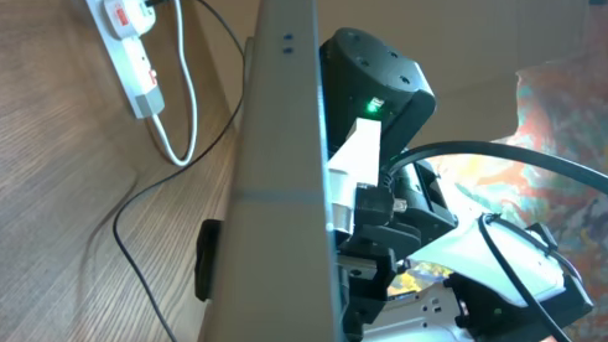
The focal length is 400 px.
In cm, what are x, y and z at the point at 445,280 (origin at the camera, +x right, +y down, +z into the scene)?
(16.5, 12.9, 47.9)

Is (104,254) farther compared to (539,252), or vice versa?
(104,254)

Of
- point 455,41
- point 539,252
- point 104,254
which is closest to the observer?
point 539,252

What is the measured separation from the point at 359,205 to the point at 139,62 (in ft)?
1.454

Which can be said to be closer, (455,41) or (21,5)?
(21,5)

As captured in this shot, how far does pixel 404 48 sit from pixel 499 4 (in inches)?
8.02

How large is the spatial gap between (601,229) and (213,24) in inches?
106.72

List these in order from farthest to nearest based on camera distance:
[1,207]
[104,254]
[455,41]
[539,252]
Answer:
[455,41]
[104,254]
[539,252]
[1,207]

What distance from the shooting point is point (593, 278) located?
2.677m

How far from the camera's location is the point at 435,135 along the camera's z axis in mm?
944

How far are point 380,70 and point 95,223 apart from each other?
0.320m

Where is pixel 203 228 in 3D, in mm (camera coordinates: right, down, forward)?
(-50, 29, 198)

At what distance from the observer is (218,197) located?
748 millimetres

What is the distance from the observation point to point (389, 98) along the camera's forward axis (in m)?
0.210

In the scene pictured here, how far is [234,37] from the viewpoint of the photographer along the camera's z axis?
0.860 meters

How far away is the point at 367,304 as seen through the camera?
0.220 meters

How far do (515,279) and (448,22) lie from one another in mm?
644

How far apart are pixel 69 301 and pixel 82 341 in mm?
37

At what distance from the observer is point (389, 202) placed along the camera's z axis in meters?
0.147

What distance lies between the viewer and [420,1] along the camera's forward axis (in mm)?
829

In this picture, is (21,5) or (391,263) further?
(21,5)

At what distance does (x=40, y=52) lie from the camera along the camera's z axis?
0.358 metres

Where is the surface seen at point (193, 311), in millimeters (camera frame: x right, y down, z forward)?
(-155, 197, 555)
